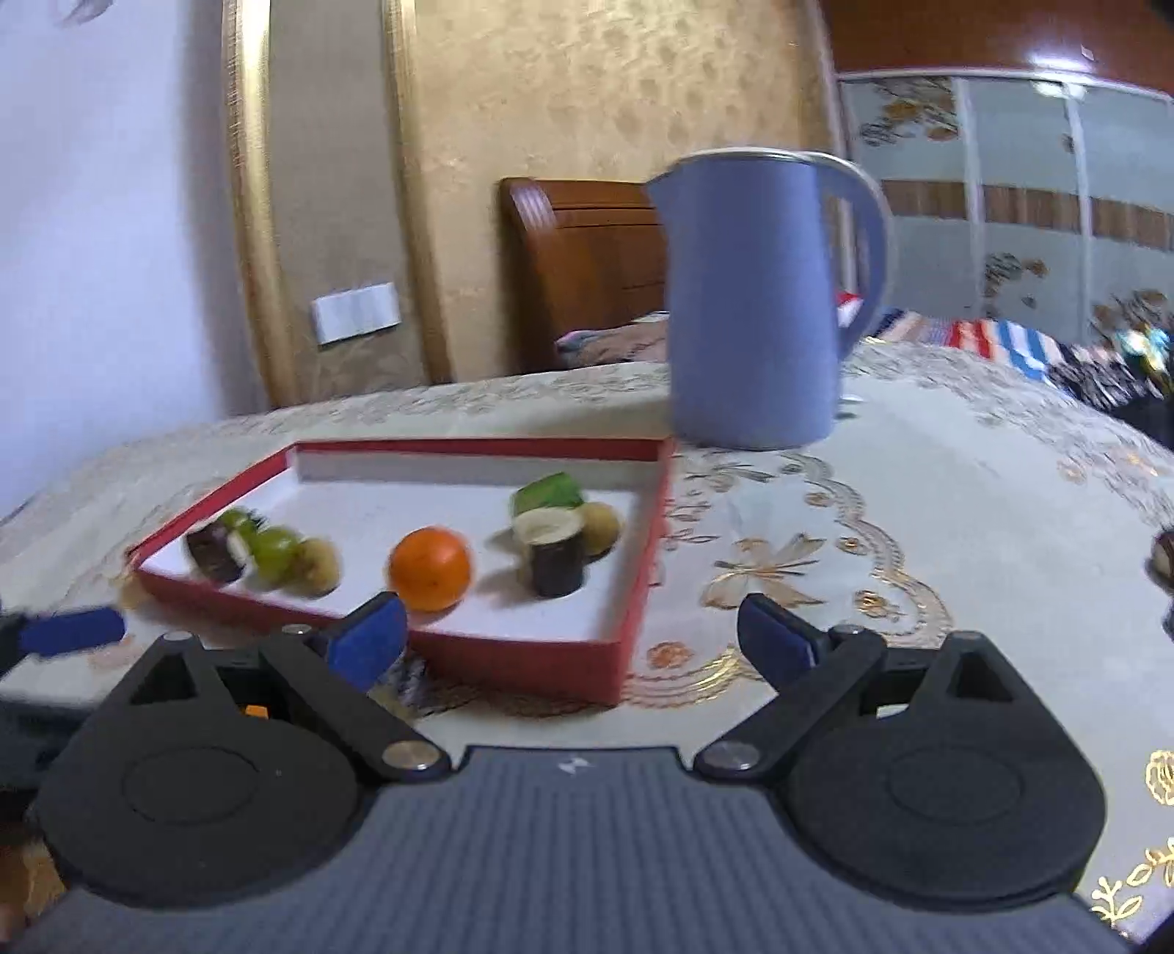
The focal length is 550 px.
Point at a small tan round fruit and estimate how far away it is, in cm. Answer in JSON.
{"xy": [601, 521], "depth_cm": 28.3}
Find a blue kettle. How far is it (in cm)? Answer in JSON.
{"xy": [760, 346], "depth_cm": 38.4}
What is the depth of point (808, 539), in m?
0.279
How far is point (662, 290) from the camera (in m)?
1.516
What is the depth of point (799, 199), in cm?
35.0
